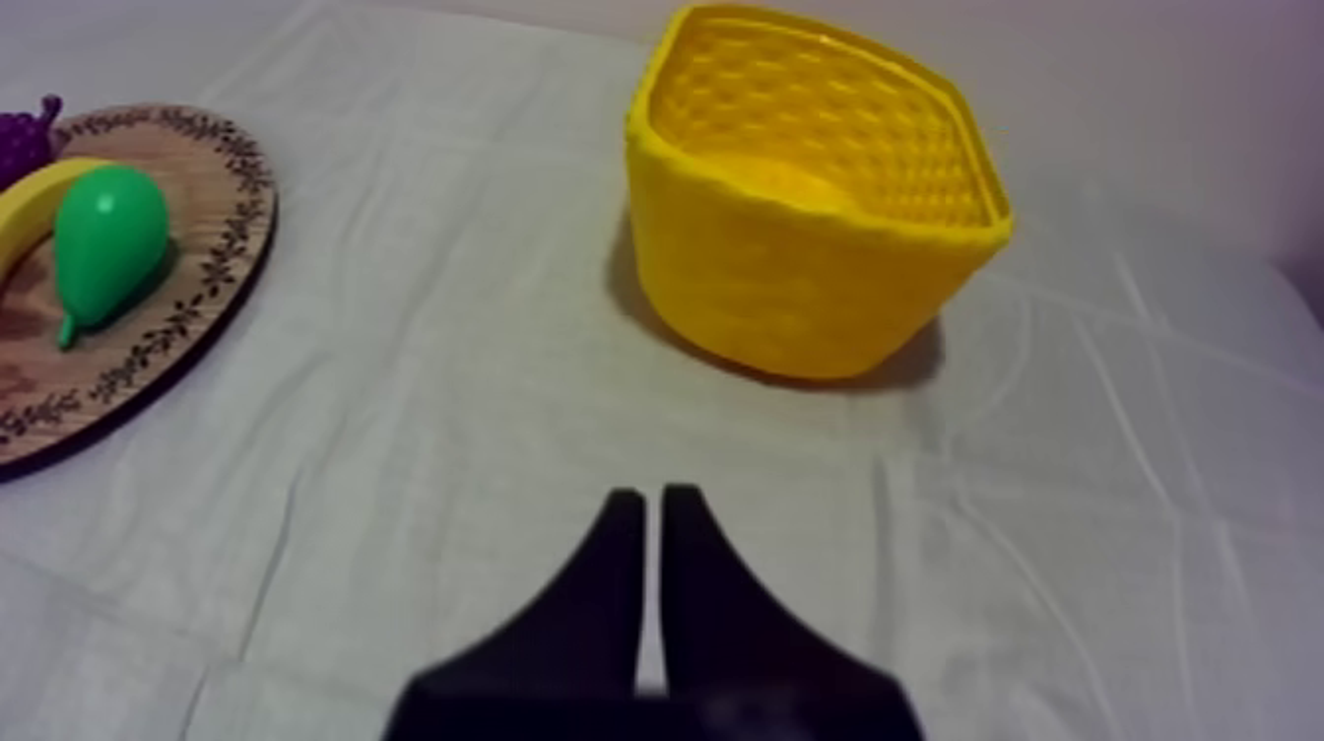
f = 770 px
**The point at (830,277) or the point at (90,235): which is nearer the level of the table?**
the point at (90,235)

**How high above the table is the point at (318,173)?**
0.0 cm

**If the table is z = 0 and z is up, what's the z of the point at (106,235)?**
4.5 cm

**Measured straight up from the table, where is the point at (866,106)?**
6.5 cm

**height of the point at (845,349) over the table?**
3.2 cm

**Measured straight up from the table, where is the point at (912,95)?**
8.6 cm

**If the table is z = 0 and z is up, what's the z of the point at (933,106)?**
8.8 cm

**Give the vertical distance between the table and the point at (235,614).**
0.0 cm

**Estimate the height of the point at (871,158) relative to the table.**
3.6 cm

